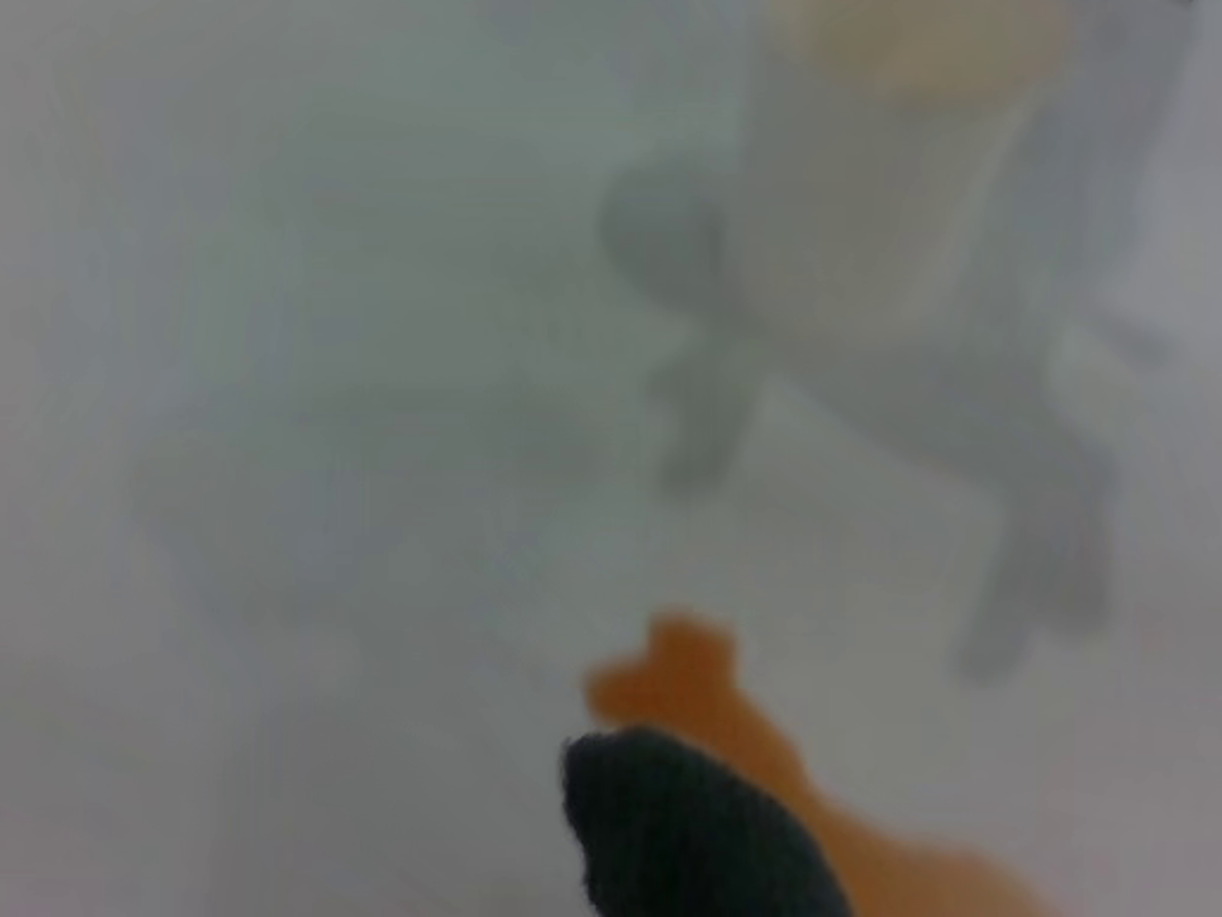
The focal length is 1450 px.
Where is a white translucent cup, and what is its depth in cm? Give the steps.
Pixel: (906, 132)
Edge pixels: (749, 111), (1005, 155)
Span in the image = √((1005 - 749)² + (155 - 111)²) = 260 px
True span ≈ 5.4 cm
Distance = focal length × true span / span in the image = 1450 × 5.4 / 260 = 30.1 cm
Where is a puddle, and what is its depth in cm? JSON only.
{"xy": [703, 675], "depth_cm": 29.8}
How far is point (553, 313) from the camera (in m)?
0.37
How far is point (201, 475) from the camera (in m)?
0.32
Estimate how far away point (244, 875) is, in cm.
26.2
